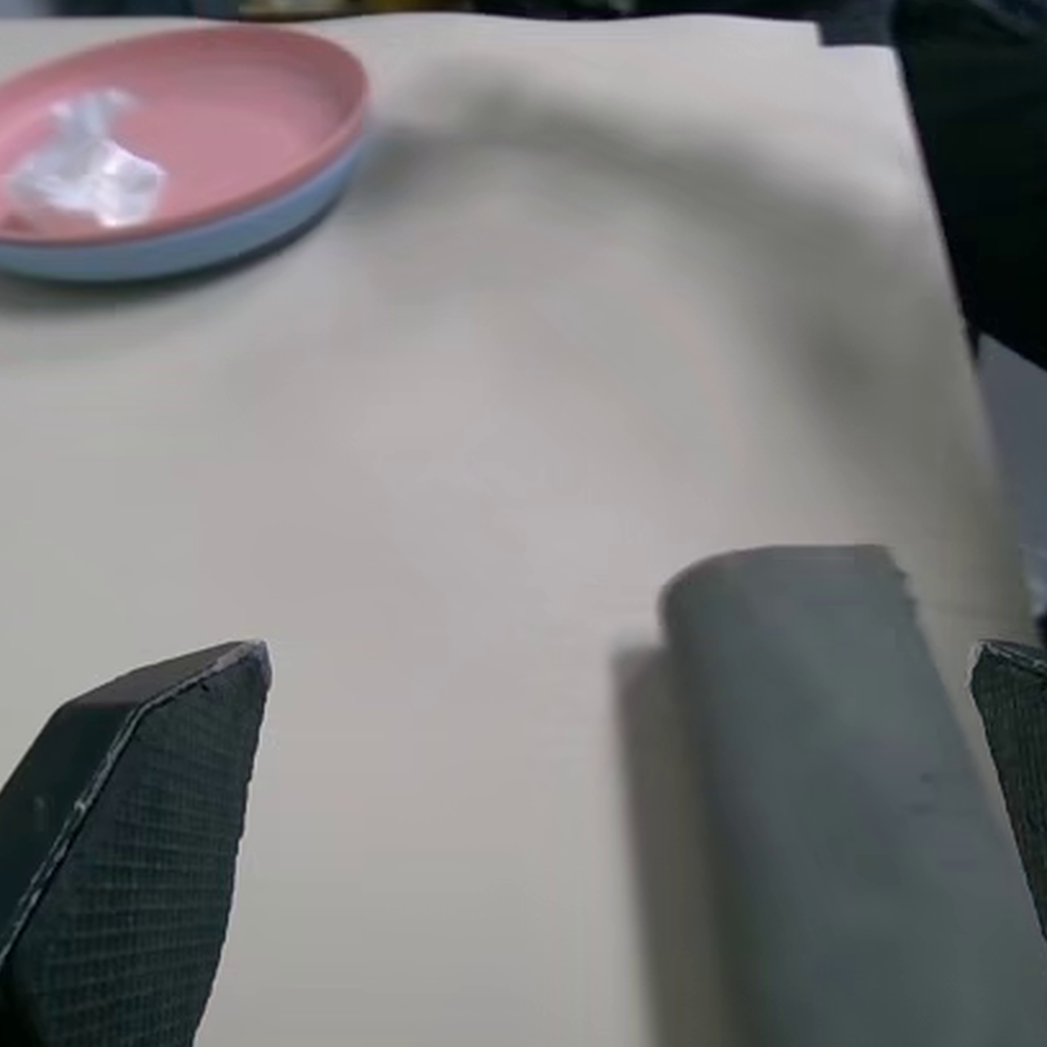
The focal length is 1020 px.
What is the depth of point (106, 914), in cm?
6.6
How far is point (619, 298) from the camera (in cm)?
38.3
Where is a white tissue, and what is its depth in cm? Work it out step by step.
Pixel: (78, 180)
Opposite edges: (9, 195), (130, 151)
Span in pixels = √((130 − 9)² + (195 − 151)²) = 129 px
Actual span ≈ 5.2 cm
Depth = focal length × actual span ÷ span in pixels = 1020 × 5.2 ÷ 129 = 41.1 cm
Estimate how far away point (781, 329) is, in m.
0.367
